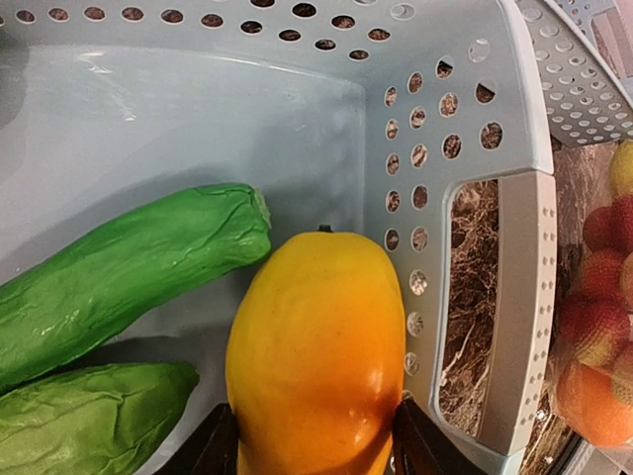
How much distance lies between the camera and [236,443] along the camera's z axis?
0.284 feet

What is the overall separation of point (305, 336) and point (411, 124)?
84 millimetres

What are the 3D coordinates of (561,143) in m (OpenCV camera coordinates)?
(0.216, -0.081, 0.225)

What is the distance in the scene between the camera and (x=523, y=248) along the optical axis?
0.076m

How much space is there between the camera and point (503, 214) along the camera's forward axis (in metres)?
0.082

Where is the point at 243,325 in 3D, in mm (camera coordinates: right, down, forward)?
(-17, 22, 86)

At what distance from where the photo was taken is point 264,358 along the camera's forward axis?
3.13 inches

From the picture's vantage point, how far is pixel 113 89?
107 millimetres

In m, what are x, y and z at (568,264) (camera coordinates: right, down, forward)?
(0.215, 0.021, 0.222)

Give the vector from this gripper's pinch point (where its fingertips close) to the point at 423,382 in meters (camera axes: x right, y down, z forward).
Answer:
(0.036, -0.007, 0.009)

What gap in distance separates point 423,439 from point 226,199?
8.7 cm

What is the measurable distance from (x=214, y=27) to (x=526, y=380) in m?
0.148

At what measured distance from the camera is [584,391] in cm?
14.0

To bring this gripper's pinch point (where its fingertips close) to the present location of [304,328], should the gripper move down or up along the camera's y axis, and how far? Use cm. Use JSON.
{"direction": "up", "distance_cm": 3.3}

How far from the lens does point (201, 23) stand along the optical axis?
3.86 inches

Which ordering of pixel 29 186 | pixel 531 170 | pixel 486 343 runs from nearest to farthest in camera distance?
pixel 531 170
pixel 29 186
pixel 486 343

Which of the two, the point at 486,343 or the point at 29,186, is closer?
the point at 29,186

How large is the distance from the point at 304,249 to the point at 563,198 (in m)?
0.250

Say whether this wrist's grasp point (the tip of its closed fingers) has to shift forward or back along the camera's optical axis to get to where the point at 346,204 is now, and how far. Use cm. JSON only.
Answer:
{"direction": "forward", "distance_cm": 4.8}

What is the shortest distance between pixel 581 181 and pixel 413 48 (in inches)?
9.92

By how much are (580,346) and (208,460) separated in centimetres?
20.4

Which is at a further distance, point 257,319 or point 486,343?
point 486,343

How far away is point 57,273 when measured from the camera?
0.081m

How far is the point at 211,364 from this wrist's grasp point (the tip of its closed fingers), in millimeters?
49

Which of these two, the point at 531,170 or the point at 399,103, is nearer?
the point at 531,170

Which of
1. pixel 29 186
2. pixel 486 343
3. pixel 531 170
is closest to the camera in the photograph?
pixel 531 170

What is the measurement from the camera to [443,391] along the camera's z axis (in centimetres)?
16.7
